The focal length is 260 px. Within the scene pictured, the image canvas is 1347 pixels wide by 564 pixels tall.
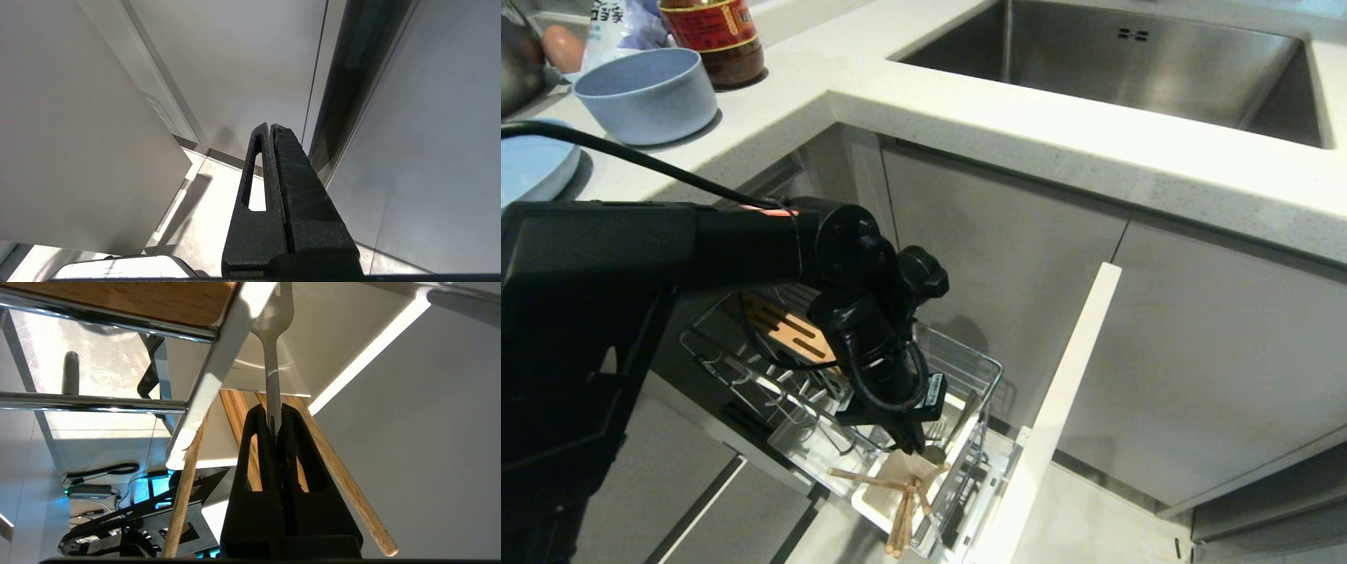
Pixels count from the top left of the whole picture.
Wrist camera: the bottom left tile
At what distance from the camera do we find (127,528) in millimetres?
395

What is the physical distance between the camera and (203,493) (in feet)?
1.316

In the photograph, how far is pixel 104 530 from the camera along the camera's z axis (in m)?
0.391

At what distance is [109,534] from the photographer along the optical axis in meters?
0.395

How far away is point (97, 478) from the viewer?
4.295ft

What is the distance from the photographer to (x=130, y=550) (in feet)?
1.304

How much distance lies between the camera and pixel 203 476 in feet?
1.403

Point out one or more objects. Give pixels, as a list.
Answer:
- silver fork (272, 357)
- white utensil cup (219, 360)
